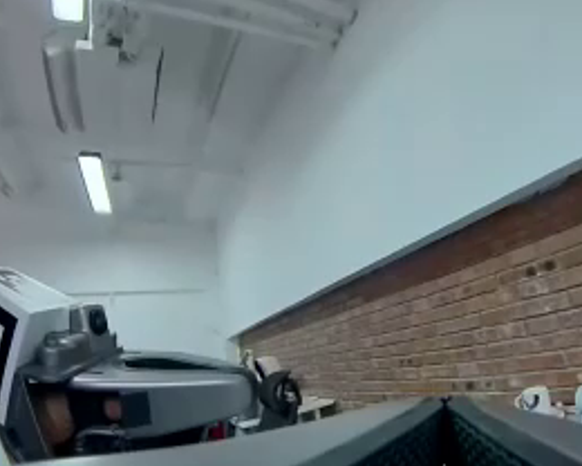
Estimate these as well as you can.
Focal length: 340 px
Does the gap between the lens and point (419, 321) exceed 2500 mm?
no
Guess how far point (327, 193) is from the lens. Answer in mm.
1909 mm
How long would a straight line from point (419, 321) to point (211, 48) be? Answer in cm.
238.0 cm
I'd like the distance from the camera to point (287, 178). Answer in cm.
252.5 cm
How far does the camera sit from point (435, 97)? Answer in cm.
111.6 cm
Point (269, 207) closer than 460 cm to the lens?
yes
